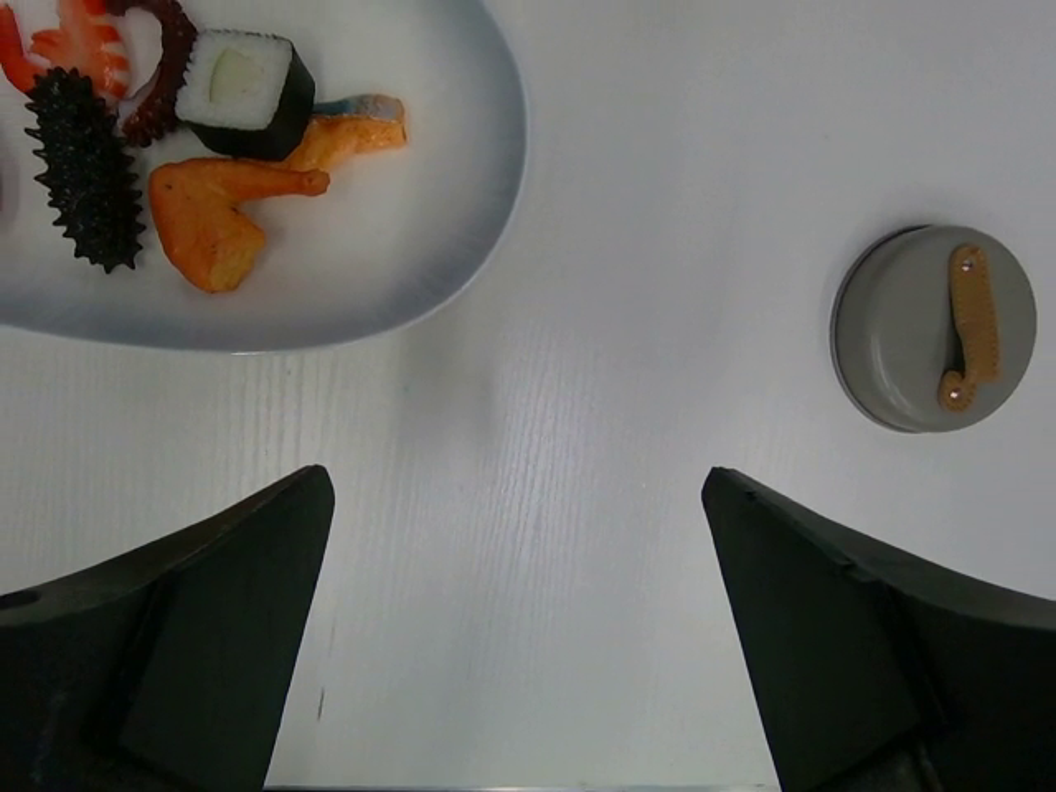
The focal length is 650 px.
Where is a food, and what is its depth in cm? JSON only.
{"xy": [248, 98], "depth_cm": 23.8}
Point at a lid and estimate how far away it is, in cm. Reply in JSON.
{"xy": [936, 312], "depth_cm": 31.6}
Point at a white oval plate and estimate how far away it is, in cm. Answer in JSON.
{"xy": [360, 259], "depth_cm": 28.0}
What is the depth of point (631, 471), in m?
0.32
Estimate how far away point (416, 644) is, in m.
0.31
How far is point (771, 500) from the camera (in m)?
0.12
